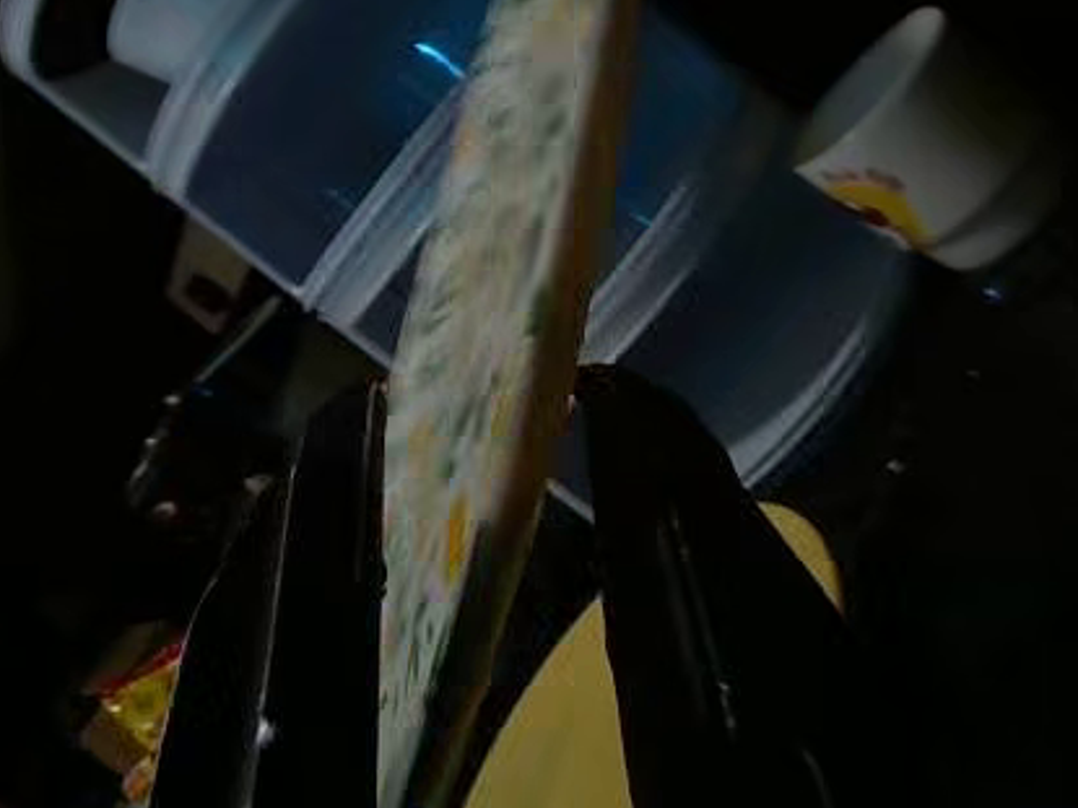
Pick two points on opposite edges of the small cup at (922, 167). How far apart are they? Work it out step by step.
Physical span: about 8.0 cm
Edge pixels: (868, 222), (1010, 80)
Span in pixels = sqrt((1010 - 868)^2 + (222 - 80)^2) = 201 px
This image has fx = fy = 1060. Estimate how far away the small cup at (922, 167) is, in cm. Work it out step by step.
Distance from the camera = focal length * physical span / span in pixels = 1060 * 8.0 / 201 = 42.2 cm
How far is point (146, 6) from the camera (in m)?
0.469
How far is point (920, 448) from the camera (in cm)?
40.5
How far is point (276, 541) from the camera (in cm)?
8.3
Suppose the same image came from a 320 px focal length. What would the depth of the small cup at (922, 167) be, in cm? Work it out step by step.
Distance from the camera = focal length * physical span / span in pixels = 320 * 8.0 / 201 = 12.7 cm
